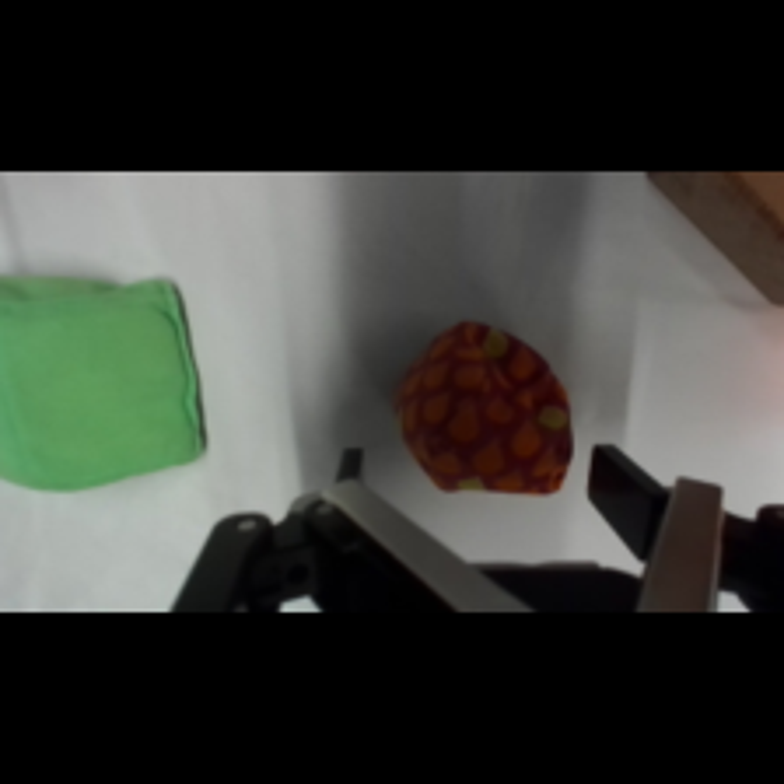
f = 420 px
spatial distance the red ball seen at [484, 407] to the green square block seen at [96, 383]: 152 mm
the red ball physical width: 65 mm
